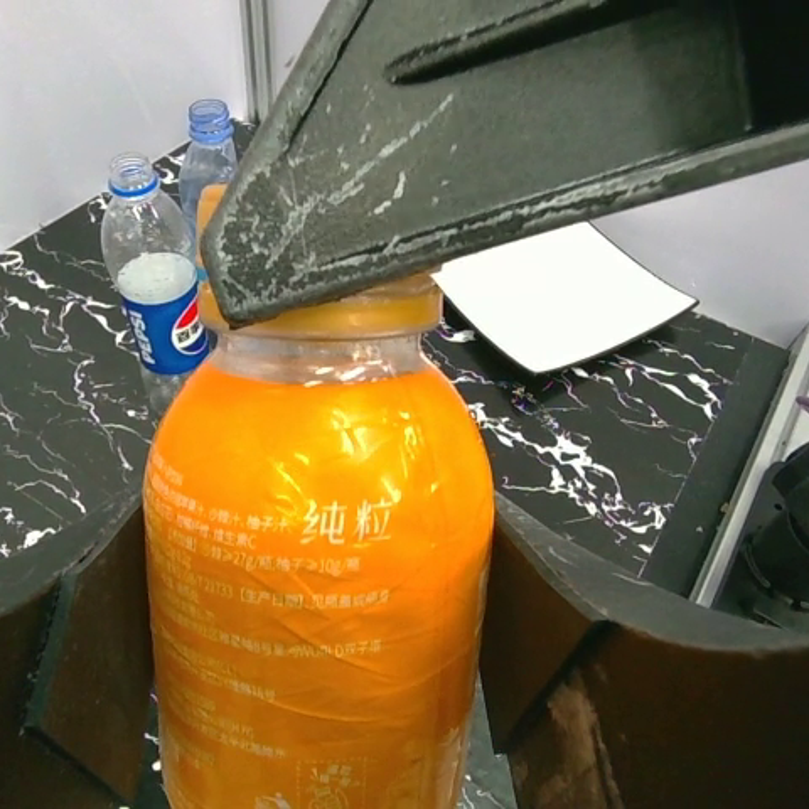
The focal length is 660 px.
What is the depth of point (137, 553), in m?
0.097
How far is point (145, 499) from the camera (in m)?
0.112
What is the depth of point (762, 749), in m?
0.038
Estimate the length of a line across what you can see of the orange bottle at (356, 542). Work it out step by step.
Physical span ≈ 5.4 cm
Opposite edges: (149, 542), (489, 542)
Span in the image = 489 − 149 = 340 px
